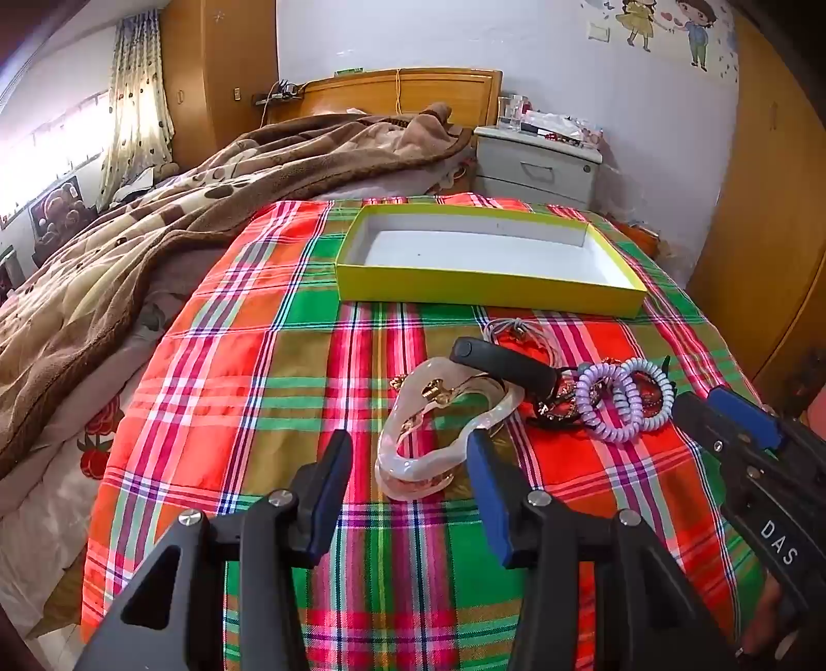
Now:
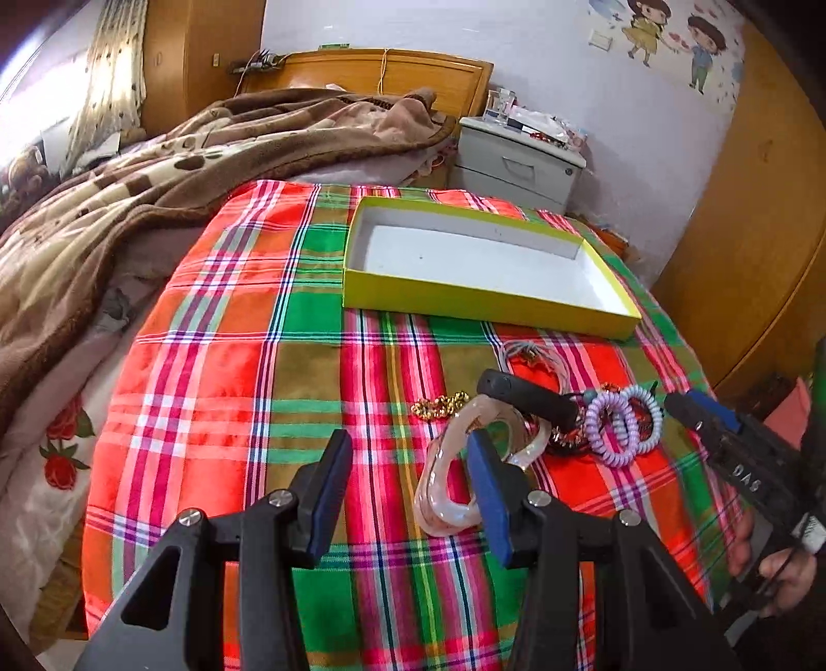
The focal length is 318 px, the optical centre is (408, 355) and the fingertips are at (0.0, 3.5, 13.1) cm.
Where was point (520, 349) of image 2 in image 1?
[507, 326]
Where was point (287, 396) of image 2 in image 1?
[280, 374]
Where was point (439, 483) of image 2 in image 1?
[404, 447]
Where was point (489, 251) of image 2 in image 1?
[491, 244]
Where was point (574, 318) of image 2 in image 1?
[570, 295]
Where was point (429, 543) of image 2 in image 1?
[391, 507]
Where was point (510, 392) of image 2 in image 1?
[473, 355]
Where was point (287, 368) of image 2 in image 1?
[284, 352]
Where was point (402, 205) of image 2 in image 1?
[405, 209]
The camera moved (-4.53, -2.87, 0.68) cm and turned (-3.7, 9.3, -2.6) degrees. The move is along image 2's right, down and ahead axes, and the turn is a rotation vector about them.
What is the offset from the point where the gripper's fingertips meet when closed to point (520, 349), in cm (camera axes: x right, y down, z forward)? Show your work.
Match in image 1: (507, 326)
Lens distortion: small
Corrected for the turn = (507, 326) rotated by (3.7, -9.3, 2.6) degrees = (455, 310)
Disparity in x = 455 - 520 = -65 px
Pixels from centre = 455 - 408 = 47 px
Depth = (focal length · move right - pixels from centre · move ahead) / disparity = (318 · (-4.53) - 47 · 0.68) / (-65) = (-1440.54 - 31.96) / (-65) = -1472.5 / (-65) = 22.7 cm
Right of the camera ≈ 8.3 cm
Down from the camera ≈ -0.4 cm
From the fingertips = (right, down, depth) - fingertips = (8.3, -0.4, 22.7) - (0.0, 3.5, 13.1) = (8.3, -3.9, 9.6) cm
Would the fingertips close on that exact spot? no
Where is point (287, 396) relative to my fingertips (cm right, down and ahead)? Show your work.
Match in image 1: (280, 374)
Lens distortion: small
Corrected for the turn = (280, 374) rotated by (3.7, -9.3, 2.6) degrees = (215, 347)
Disparity in x = 215 - 287 = -72 px
Pixels from centre = 215 - 408 = -193 px
Depth = (focal length · move right - pixels from centre · move ahead) / disparity = (318 · (-4.53) - (-193) · 0.68) / (-72) = (-1440.54 - (-131.24)) / (-72) = -1309.3 / (-72) = 18.2 cm
Right of the camera ≈ -7.3 cm
Down from the camera ≈ 2.5 cm
From the fingertips = (right, down, depth) - fingertips = (-7.3, 2.5, 18.2) - (0.0, 3.5, 13.1) = (-7.3, -1.0, 5.1) cm
Would the fingertips close on that exact spot? no
